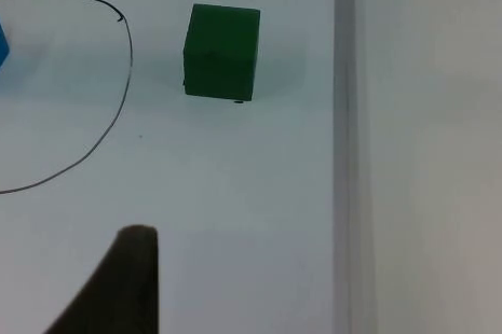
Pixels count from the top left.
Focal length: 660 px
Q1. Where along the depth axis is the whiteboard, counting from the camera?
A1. Depth: 436 millimetres.

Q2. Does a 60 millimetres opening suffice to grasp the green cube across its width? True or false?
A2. true

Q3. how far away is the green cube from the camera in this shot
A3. Roughly 448 millimetres from the viewpoint.

